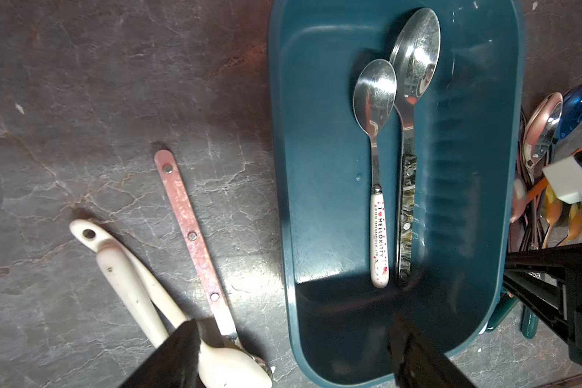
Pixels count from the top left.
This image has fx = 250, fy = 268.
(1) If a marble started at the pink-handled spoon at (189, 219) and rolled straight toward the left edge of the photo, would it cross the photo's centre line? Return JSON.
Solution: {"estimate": "no"}
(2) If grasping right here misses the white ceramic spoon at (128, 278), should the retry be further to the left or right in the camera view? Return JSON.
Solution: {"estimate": "left"}
